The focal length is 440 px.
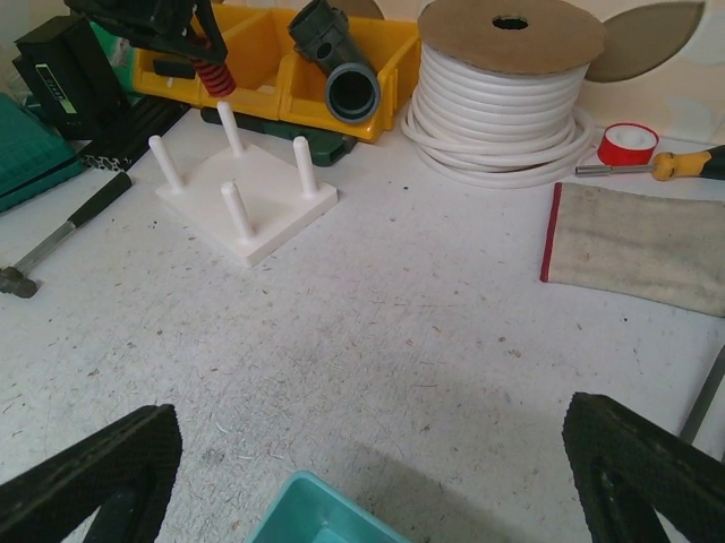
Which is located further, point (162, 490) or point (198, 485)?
point (198, 485)

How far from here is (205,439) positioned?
29.4 cm

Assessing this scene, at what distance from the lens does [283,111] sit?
0.498 metres

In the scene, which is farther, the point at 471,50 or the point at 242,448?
the point at 471,50

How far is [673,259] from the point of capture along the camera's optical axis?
1.097 feet

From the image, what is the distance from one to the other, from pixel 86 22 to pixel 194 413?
0.484 m

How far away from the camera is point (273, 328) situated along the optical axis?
13.73 inches

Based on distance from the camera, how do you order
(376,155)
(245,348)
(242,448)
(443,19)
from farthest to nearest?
(376,155) → (443,19) → (245,348) → (242,448)

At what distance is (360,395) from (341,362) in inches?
1.17

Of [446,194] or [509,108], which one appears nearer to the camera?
[509,108]

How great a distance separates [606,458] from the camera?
7.8 cm

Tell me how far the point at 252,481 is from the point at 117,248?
27.2cm

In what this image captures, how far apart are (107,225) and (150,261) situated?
0.084 metres

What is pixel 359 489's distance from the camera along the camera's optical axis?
0.266 meters

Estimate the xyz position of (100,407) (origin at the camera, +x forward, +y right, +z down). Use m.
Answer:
(0.315, -0.187, 0.100)

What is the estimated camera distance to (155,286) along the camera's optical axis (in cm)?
38.6

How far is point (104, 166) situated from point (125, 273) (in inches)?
7.20

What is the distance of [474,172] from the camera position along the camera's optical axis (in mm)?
438

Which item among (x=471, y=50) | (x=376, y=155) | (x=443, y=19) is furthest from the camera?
(x=376, y=155)

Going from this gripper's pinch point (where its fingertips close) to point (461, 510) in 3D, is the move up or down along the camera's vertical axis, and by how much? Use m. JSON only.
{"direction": "down", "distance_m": 0.108}

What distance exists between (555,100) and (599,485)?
1.280ft

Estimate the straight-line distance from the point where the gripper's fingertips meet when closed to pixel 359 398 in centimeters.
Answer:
21.7

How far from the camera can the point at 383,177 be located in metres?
0.463

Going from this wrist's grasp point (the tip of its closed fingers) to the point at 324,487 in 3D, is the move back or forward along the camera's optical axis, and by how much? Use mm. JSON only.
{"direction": "forward", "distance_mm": 108}

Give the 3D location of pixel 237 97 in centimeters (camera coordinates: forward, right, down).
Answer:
(51.9, -14.5, -20.4)

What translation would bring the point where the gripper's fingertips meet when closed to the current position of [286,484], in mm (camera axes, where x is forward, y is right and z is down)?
(109, -35, 68)

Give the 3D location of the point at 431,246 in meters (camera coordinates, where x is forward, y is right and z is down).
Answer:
(0.393, 0.064, -0.021)
